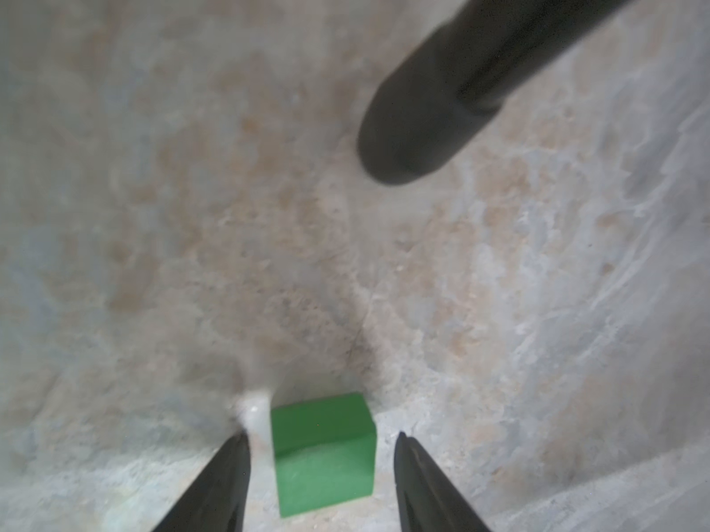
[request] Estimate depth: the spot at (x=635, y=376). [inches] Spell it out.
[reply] Six inches
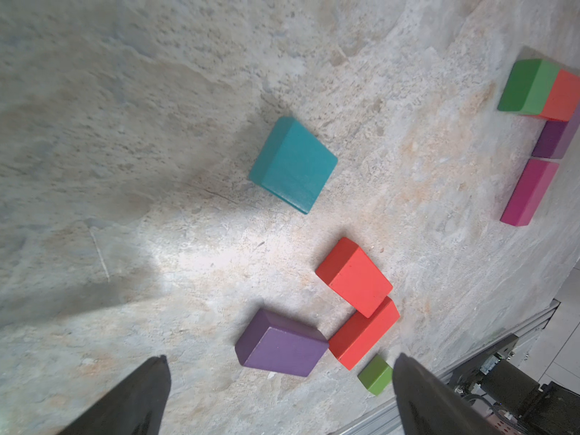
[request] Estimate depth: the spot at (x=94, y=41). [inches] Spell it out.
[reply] Three inches
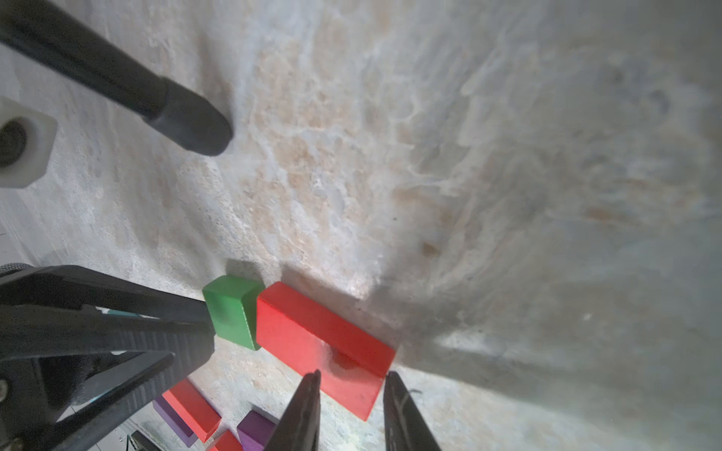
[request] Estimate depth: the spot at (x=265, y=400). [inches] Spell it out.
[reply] Seven inches
